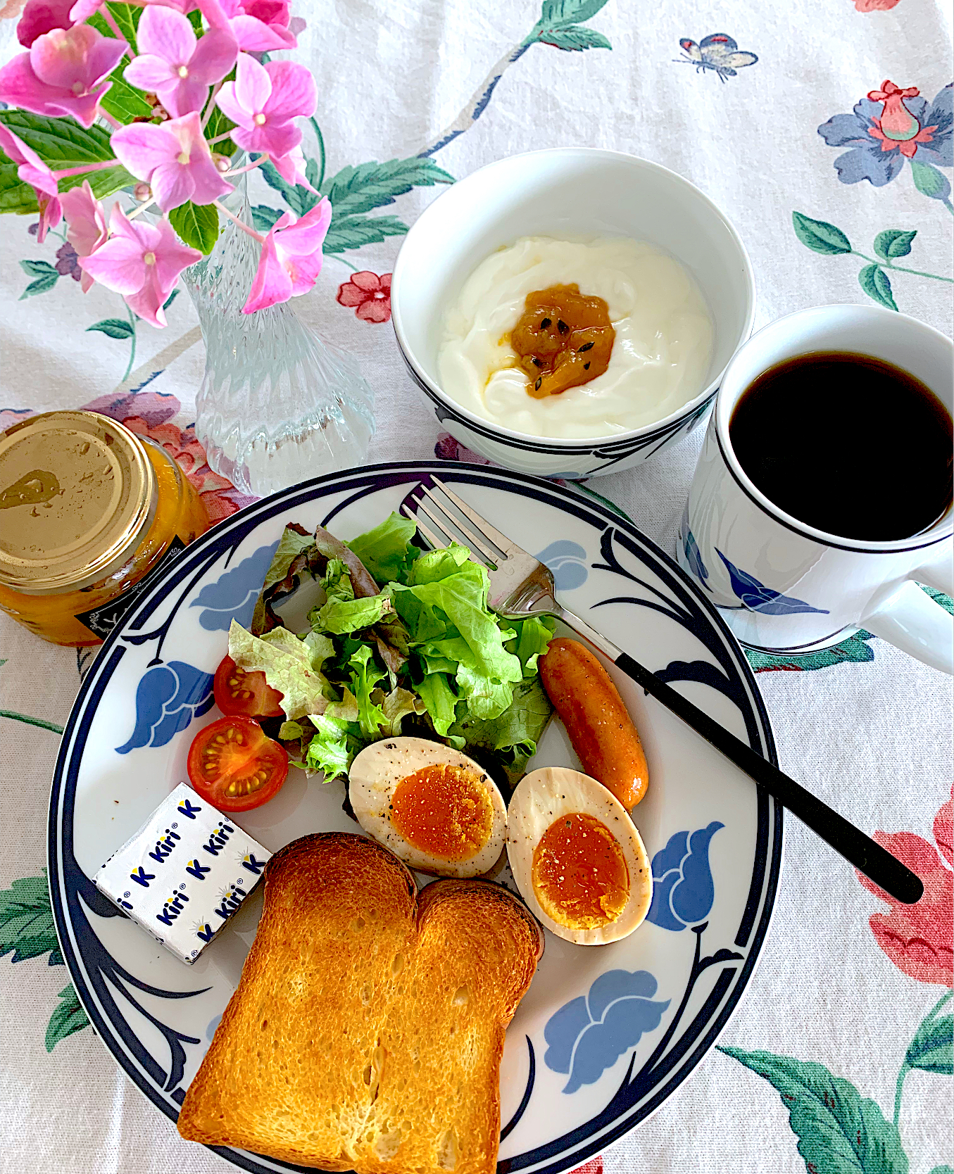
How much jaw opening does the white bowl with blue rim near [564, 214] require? Looks like 116 mm.
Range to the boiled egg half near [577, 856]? Close to 334 mm.
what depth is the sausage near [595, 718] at The sausage near [595, 718] sits about 340 mm away.
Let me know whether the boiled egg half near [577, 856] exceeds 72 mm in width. No.
